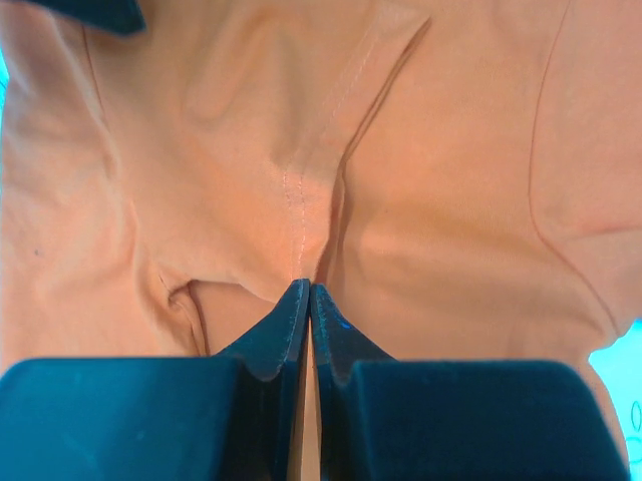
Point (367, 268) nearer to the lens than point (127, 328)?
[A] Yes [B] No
A
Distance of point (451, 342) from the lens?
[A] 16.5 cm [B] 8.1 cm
A
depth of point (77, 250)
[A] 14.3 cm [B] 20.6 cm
B
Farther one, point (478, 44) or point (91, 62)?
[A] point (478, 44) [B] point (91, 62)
B
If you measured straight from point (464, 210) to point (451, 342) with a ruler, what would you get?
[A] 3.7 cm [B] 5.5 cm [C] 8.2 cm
B
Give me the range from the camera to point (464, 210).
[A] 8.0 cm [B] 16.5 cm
B
